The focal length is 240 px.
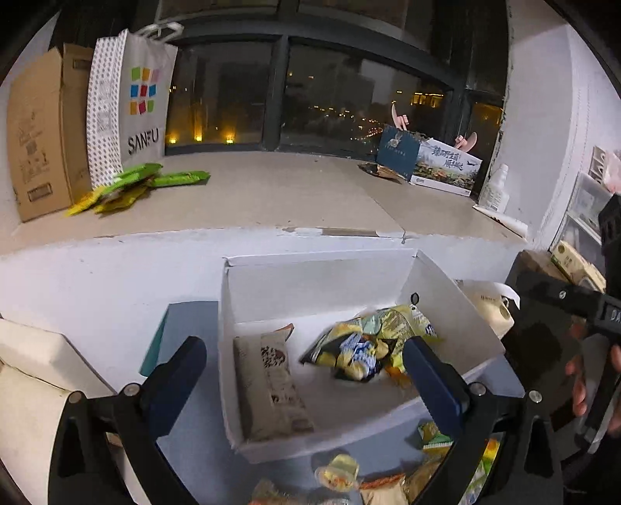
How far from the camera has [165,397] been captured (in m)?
0.065

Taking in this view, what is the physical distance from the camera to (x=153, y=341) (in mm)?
387

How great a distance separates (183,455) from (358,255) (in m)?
0.335

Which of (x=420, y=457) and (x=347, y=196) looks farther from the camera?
(x=347, y=196)

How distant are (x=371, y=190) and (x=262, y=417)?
0.490 m

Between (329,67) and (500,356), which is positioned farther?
(329,67)

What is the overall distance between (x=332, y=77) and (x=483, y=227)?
66.5 cm

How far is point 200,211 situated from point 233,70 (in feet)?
1.952

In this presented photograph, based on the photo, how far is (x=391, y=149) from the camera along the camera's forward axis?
2.286 ft

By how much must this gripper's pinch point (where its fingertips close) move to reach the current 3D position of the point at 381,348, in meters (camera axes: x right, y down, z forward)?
(0.091, 0.061, 0.138)

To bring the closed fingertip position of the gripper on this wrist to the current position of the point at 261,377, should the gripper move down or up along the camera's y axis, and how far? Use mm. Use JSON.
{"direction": "down", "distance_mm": 78}

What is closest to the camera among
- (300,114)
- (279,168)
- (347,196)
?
(347,196)

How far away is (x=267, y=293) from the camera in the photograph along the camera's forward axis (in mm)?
313

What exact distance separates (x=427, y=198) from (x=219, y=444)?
65.9 centimetres

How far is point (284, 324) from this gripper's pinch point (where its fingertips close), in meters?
0.221

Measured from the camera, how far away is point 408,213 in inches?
17.12

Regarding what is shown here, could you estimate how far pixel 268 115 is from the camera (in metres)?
0.656

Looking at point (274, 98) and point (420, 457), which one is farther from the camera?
point (274, 98)

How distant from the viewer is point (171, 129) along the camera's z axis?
61.9 cm

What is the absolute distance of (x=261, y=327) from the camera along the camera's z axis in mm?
335

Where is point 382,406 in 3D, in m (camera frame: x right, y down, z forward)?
(0.096, 0.173, 0.254)

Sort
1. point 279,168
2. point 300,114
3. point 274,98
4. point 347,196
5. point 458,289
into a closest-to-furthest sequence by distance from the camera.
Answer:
point 458,289 → point 347,196 → point 279,168 → point 274,98 → point 300,114

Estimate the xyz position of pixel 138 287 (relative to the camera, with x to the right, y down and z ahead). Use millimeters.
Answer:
(-270, 29, 315)

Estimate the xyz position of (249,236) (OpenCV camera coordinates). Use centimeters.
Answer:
(-7.5, -4.3, 31.1)

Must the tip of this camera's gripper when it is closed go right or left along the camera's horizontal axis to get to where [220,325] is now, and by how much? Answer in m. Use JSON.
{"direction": "left", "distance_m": 0.073}

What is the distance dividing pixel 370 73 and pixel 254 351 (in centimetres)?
90.6

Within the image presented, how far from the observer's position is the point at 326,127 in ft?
2.392
